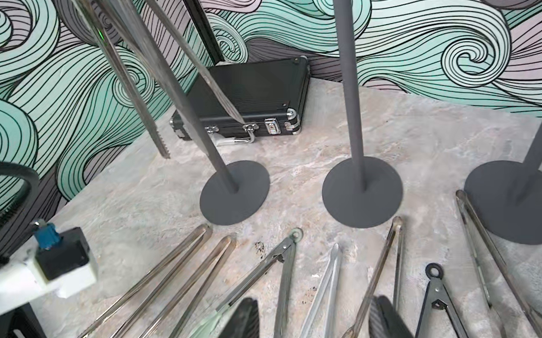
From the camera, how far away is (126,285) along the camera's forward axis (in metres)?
0.528

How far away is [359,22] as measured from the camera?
0.595 meters

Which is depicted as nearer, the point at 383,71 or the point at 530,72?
the point at 530,72

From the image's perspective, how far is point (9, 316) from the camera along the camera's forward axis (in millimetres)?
290

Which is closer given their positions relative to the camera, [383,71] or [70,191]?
[383,71]

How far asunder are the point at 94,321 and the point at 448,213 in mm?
578

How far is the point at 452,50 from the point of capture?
518mm

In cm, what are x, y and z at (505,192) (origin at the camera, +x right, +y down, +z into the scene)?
(37.8, 3.6, 42.6)

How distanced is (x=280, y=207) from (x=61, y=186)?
543mm

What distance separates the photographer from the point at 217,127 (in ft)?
2.189

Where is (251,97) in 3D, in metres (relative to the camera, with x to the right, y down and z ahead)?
(-0.040, -0.155, 0.667)

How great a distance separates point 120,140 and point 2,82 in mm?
253

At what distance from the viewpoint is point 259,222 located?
52.7 cm

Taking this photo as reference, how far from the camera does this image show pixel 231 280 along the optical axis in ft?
1.575

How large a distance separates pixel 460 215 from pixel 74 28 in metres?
0.837

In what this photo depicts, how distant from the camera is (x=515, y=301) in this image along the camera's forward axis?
0.346 metres

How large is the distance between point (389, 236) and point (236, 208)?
10.78 inches

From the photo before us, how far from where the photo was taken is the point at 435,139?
1.744 ft

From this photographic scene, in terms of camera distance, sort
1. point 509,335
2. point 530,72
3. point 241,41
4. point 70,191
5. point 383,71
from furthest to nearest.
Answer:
point 241,41 → point 70,191 → point 383,71 → point 530,72 → point 509,335

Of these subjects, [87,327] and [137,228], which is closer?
[87,327]

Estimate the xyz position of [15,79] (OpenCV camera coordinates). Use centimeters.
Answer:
(-49.2, -16.7, 62.7)

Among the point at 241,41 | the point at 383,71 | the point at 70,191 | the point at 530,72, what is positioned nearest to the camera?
the point at 530,72

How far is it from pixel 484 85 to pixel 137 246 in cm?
72.6
